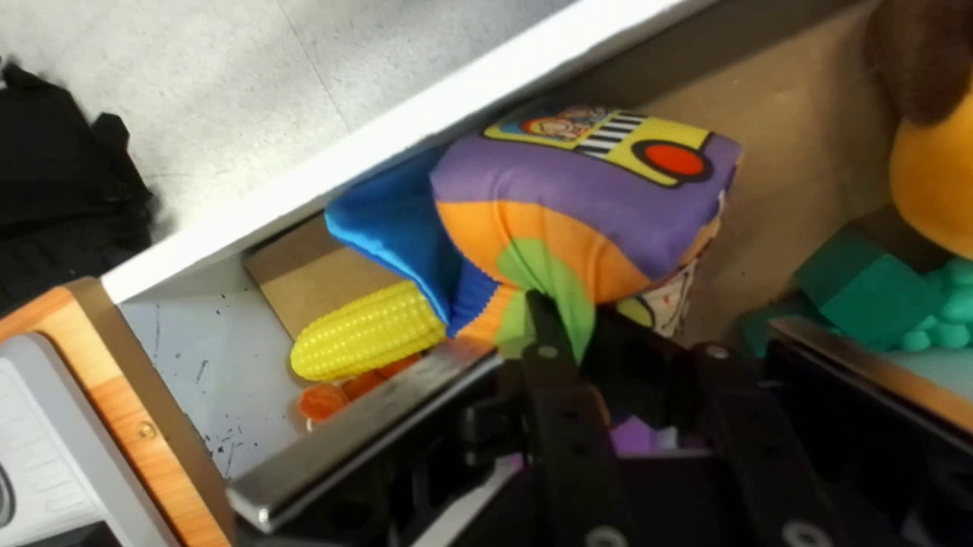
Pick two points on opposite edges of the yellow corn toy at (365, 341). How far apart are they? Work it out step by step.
Actual size ≈ 3.2 cm
Edge pixels: (349, 302), (377, 368)
Size in pixels = √((377 - 349)² + (368 - 302)²) = 72 px
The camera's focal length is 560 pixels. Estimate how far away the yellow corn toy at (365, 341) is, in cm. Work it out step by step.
Depth = focal length · actual size / size in pixels = 560 · 3.2 / 72 = 24.9 cm
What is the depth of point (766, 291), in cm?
23.4
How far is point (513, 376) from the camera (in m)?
0.12
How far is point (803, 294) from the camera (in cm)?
23.0
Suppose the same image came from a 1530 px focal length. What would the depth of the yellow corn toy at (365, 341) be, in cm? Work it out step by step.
Depth = focal length · actual size / size in pixels = 1530 · 3.2 / 72 = 68.0 cm
